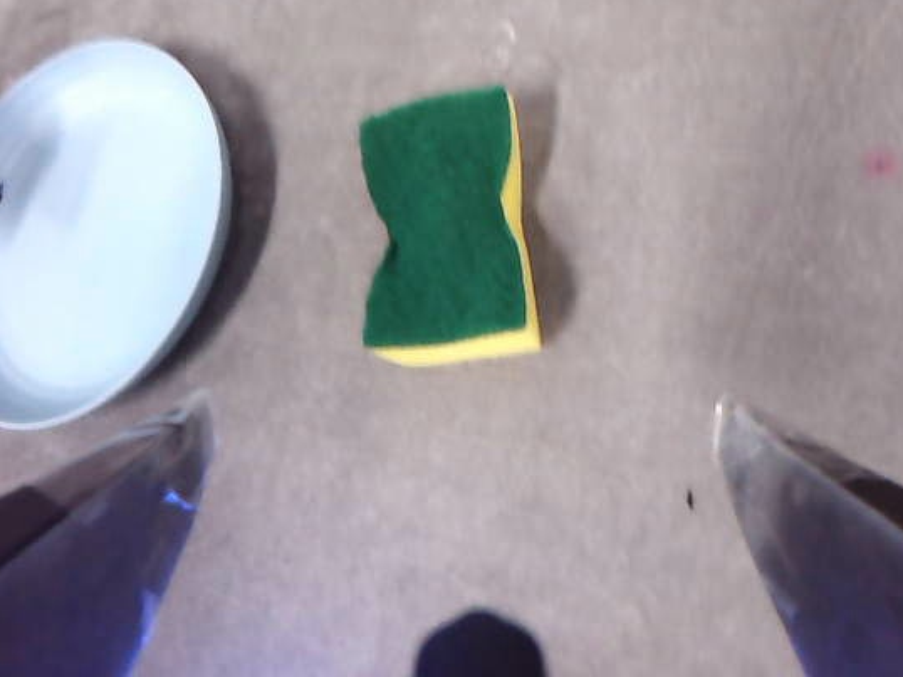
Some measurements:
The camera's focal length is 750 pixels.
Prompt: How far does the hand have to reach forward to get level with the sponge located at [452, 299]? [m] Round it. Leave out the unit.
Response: 0.14

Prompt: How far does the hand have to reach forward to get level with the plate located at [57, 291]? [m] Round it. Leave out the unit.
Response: 0.25

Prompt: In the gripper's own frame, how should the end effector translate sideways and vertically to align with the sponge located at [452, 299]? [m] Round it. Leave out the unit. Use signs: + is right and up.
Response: [-0.01, -0.04]

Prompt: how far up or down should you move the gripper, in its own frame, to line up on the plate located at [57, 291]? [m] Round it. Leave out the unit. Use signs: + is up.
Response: -0.08

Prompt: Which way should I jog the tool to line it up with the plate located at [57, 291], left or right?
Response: left

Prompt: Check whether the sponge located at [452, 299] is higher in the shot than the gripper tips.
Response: yes

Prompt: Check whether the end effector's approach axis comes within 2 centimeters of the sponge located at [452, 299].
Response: no

